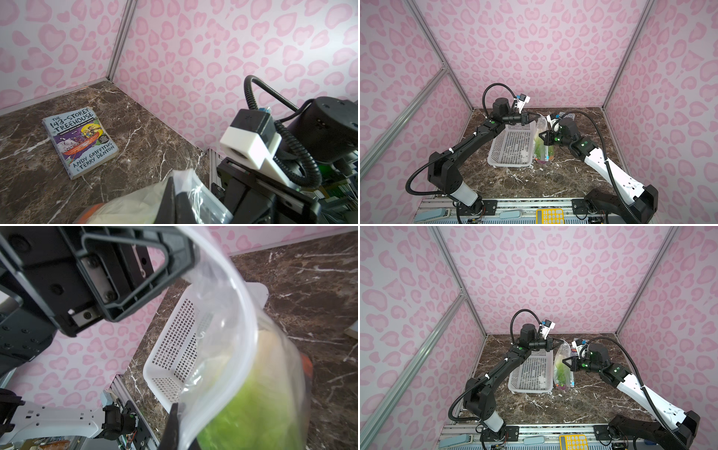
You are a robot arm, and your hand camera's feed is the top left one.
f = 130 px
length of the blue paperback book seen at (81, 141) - 200 mm
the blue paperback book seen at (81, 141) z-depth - 379 mm
